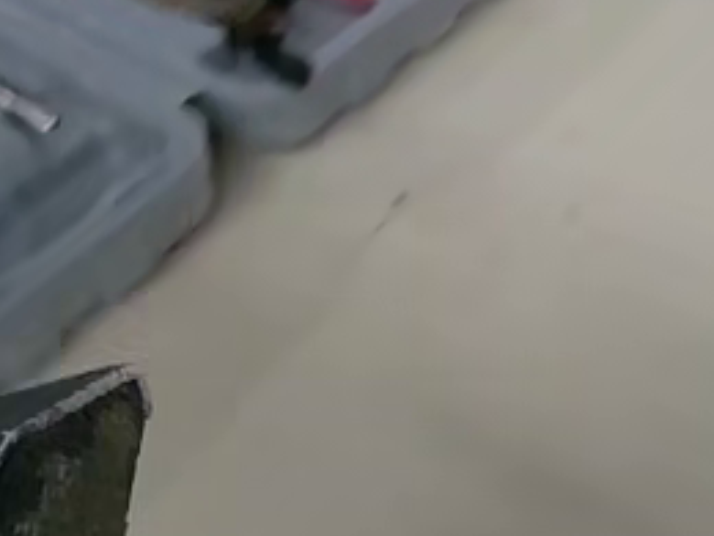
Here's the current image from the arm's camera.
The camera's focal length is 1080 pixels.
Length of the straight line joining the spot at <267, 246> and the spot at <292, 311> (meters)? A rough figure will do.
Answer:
Somewhere around 0.02 m.
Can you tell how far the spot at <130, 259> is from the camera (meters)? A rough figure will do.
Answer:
0.23 m from the camera.
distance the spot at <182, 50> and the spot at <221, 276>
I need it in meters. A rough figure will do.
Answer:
Around 0.06 m.
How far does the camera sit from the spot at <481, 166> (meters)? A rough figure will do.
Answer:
Roughly 0.24 m.
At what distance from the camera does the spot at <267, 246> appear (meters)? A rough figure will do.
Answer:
The camera is 0.23 m from the spot at <267, 246>.
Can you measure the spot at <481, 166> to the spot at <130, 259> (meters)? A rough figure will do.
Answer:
That's roughly 0.08 m.
